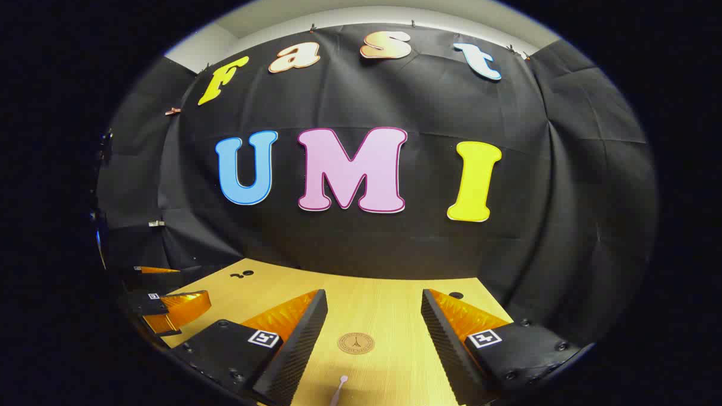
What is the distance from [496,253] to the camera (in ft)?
1.960

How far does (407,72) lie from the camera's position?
503 mm

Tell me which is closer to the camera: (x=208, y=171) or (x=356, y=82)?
(x=356, y=82)

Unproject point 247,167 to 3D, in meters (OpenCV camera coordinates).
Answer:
(-0.431, -0.154, 0.628)

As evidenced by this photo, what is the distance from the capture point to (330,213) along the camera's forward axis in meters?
0.646

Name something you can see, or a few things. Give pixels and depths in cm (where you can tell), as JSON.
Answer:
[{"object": "coaster", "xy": [356, 343], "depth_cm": 34.0}, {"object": "toothbrush", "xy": [335, 398]}]

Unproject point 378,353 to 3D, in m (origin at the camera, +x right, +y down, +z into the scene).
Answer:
(0.034, 0.380, 0.304)

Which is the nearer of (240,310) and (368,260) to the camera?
(240,310)

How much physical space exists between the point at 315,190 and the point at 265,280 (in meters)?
0.433

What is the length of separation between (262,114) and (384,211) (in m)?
0.603

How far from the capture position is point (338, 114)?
0.561 metres

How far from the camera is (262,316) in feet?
0.297

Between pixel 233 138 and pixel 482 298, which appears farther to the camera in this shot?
pixel 233 138

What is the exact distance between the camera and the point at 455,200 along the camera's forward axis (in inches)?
23.08

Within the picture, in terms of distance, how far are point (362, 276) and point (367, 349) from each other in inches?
15.24

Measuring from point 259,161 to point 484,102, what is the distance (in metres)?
0.850

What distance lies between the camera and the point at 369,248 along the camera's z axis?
0.664 meters

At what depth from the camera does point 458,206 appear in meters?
0.581
